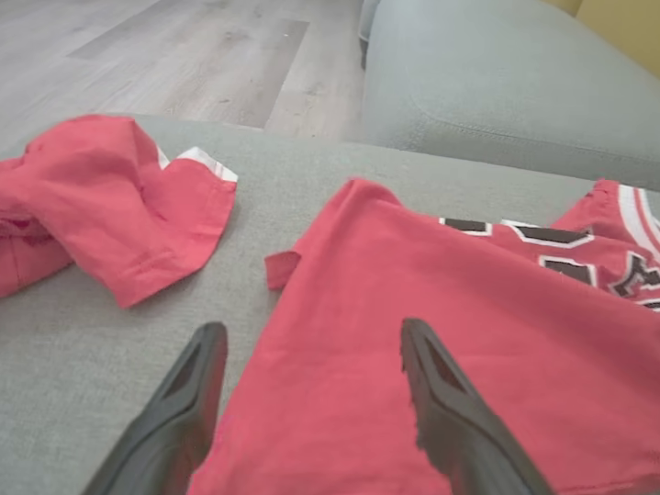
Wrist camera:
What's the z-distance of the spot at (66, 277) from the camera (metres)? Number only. 0.251
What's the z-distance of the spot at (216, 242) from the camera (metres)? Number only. 0.283
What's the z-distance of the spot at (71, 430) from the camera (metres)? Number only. 0.185
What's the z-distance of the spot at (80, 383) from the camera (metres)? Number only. 0.202
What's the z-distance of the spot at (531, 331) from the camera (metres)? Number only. 0.213
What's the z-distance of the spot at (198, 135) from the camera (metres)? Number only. 0.424
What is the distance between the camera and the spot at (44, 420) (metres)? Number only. 0.186
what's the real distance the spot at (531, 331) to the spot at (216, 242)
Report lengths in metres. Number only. 0.186
